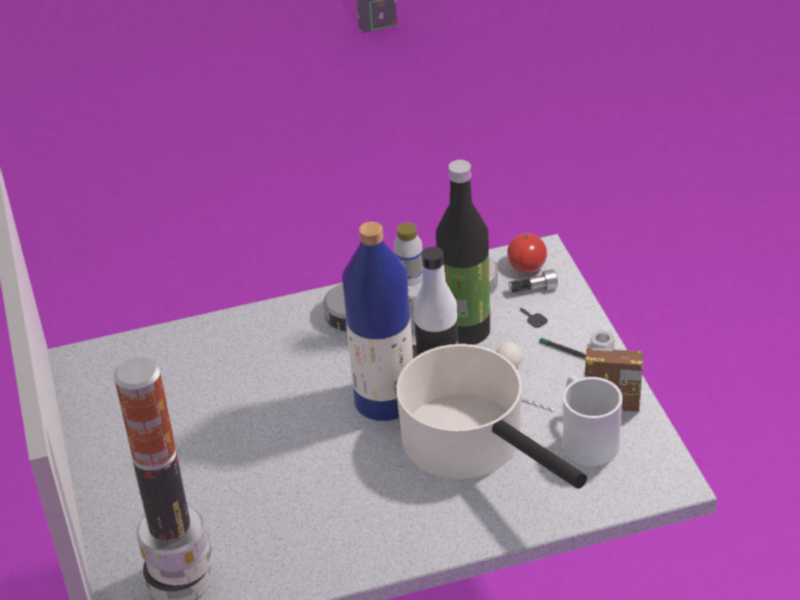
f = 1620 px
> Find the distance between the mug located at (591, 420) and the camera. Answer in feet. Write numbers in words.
seven feet
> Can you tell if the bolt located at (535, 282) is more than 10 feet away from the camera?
nope
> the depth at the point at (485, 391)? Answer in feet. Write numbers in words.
eight feet
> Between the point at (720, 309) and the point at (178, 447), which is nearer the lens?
the point at (178, 447)
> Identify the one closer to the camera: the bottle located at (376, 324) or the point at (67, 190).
the bottle located at (376, 324)
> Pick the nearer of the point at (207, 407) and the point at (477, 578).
the point at (207, 407)
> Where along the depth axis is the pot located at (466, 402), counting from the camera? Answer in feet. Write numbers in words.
eight feet
